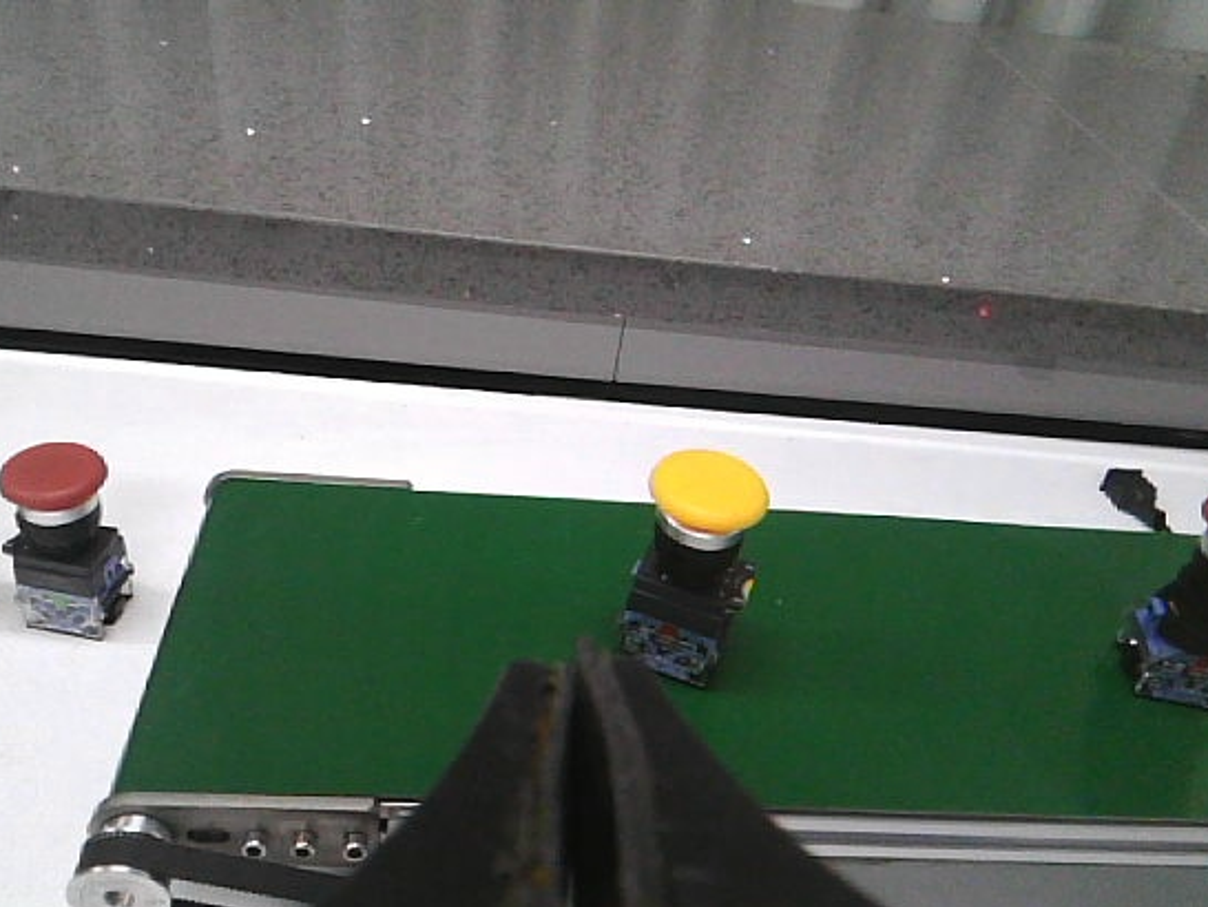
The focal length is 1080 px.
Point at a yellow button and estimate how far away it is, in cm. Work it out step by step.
Location: (706, 492)
Endpoints: (650, 476), (766, 505)
Size in pixels = √((766 - 650)² + (505 - 476)²) = 120 px
Real size ≈ 3.7 cm
Depth = focal length · real size / size in pixels = 1080 · 3.7 / 120 = 33.3 cm
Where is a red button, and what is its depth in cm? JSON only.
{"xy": [51, 476], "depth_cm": 41.1}
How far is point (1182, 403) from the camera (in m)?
0.653
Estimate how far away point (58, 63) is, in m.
0.702
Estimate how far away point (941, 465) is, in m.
0.621
